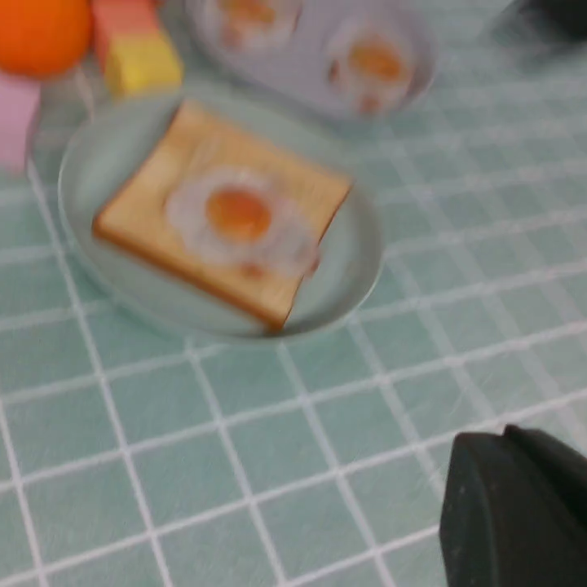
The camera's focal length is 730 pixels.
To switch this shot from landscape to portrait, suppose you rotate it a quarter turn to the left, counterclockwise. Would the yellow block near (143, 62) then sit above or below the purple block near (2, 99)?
Above

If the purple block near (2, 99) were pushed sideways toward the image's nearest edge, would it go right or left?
Left

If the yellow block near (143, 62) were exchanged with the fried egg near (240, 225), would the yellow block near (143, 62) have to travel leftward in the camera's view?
No

